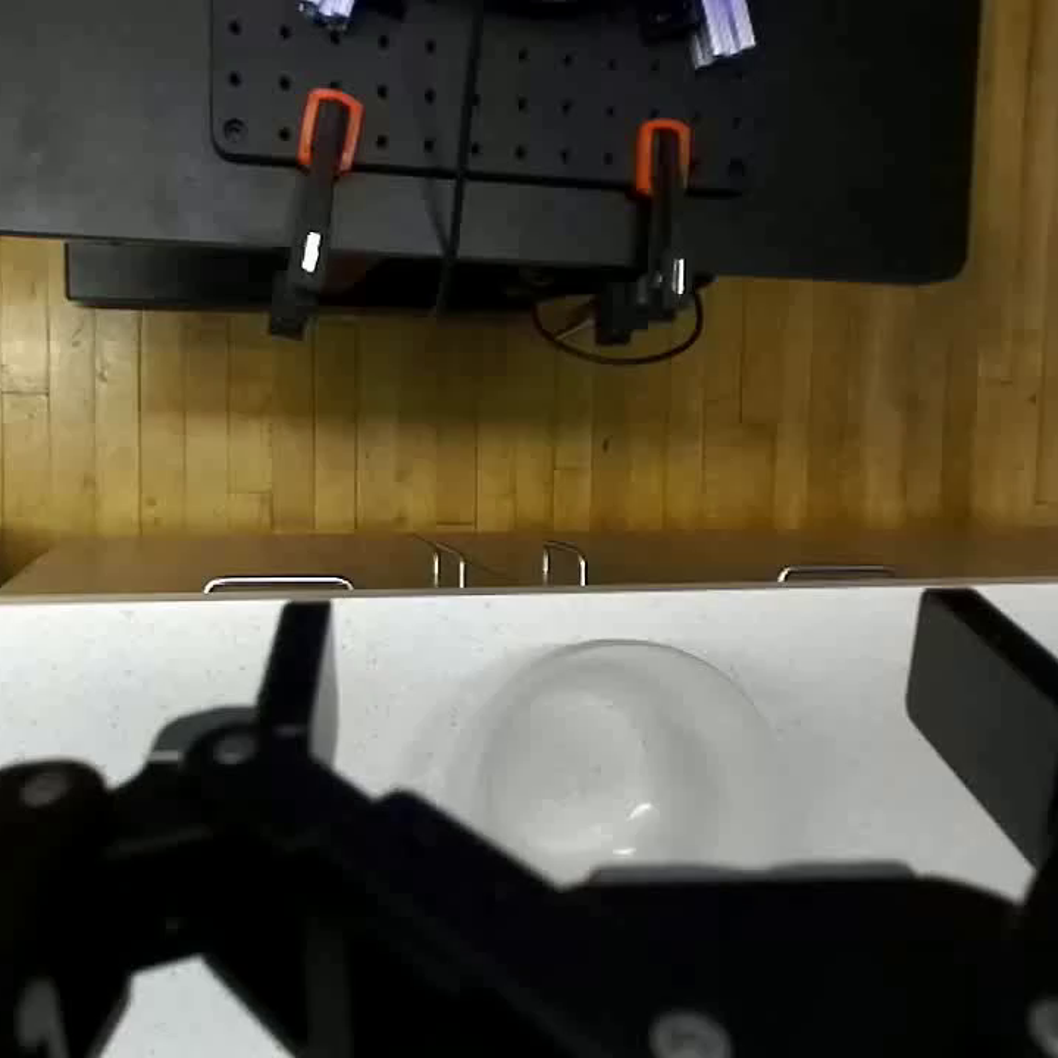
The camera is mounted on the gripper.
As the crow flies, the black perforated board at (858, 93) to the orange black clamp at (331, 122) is 317mm.
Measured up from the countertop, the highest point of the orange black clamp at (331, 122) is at 90mm.
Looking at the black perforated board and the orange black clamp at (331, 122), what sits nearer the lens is the orange black clamp.
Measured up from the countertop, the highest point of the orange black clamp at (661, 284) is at 94mm.
